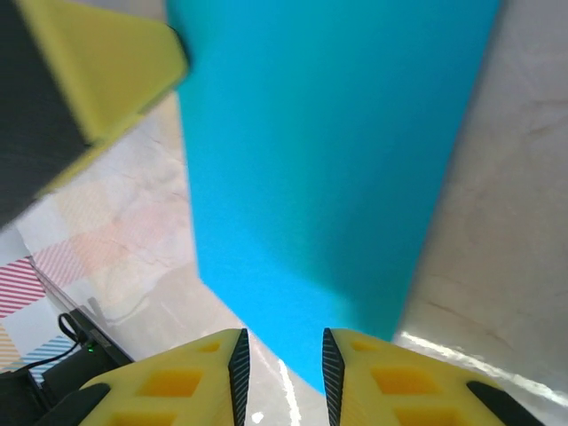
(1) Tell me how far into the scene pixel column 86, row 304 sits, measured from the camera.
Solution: Depth: 15.9 in.
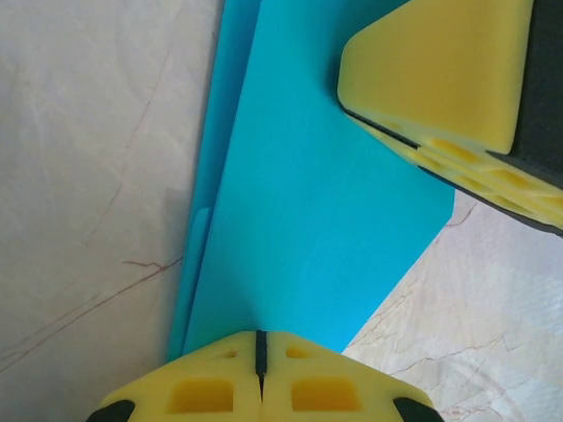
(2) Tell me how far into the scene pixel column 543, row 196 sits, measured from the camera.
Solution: Depth: 3.2 in.
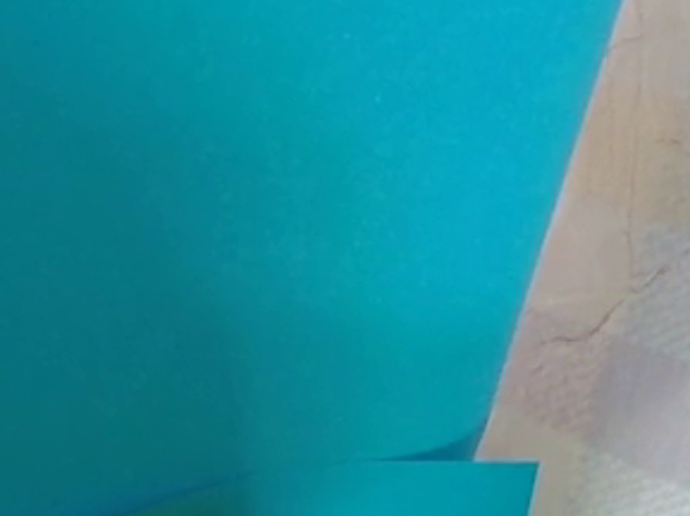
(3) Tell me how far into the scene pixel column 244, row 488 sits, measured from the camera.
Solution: Depth: 3.7 in.
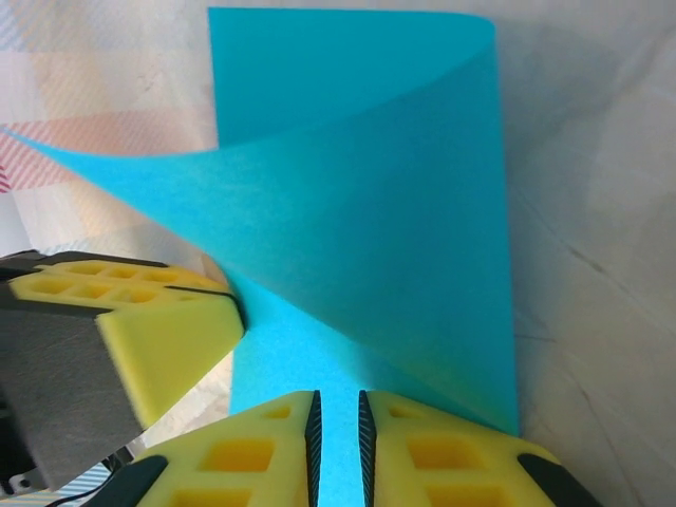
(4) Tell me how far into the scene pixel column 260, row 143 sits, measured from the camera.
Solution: Depth: 3.6 in.
